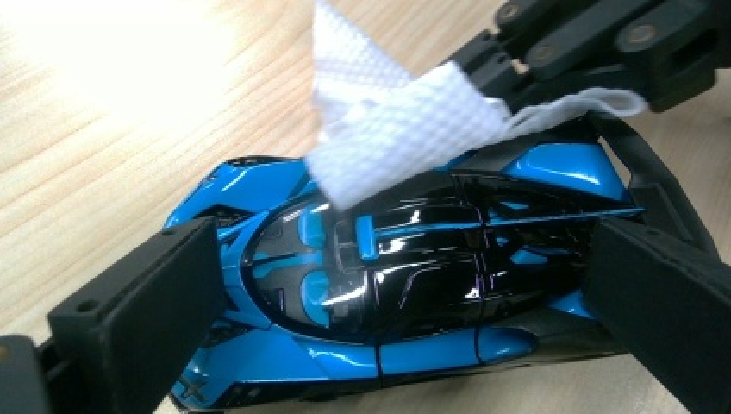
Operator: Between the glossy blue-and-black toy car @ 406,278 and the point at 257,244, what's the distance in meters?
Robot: 0.038 m
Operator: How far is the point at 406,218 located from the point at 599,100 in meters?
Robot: 0.063 m
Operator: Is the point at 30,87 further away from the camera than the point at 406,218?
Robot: yep
